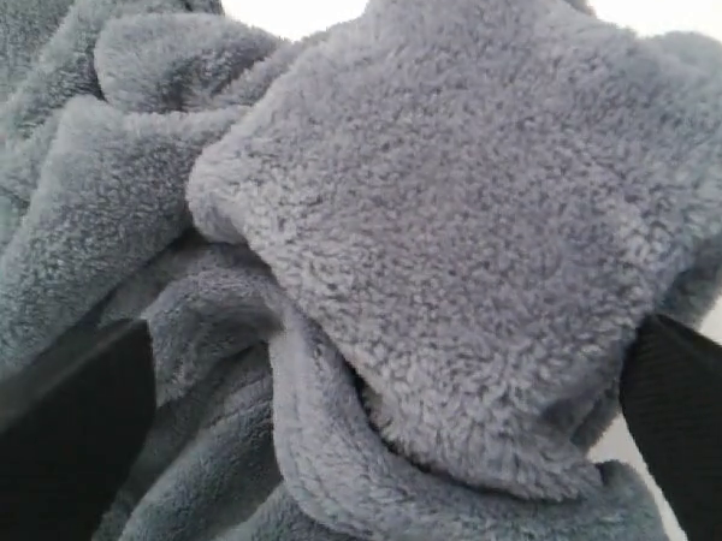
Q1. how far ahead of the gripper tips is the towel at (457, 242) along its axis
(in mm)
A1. 6

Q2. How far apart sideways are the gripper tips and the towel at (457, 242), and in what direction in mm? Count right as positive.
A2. 13

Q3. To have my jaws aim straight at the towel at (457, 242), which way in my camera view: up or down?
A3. up

